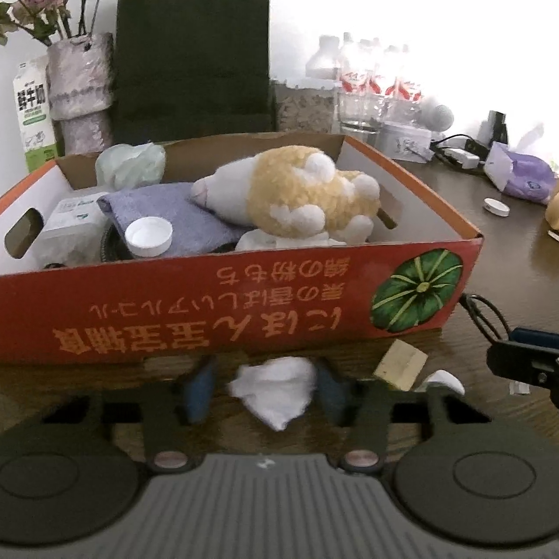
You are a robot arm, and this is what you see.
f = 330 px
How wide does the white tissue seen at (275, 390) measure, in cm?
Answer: 3.1 centimeters.
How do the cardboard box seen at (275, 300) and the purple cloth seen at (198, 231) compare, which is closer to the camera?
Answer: The cardboard box.
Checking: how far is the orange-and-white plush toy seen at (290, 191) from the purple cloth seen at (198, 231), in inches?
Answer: 2.8 inches.
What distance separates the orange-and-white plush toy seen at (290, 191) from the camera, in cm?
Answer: 18.3 centimeters.
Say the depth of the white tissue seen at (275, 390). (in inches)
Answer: 5.6 inches.
